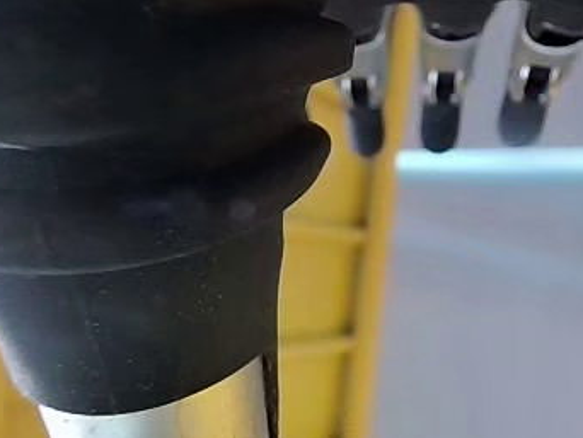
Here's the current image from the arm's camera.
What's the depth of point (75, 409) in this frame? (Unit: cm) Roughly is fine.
~8 cm
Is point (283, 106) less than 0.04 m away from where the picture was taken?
no
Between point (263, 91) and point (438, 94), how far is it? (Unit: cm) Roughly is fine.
~12 cm
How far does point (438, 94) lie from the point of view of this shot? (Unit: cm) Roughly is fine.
~16 cm
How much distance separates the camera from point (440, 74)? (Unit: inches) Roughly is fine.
~6 in
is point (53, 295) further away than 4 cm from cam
yes
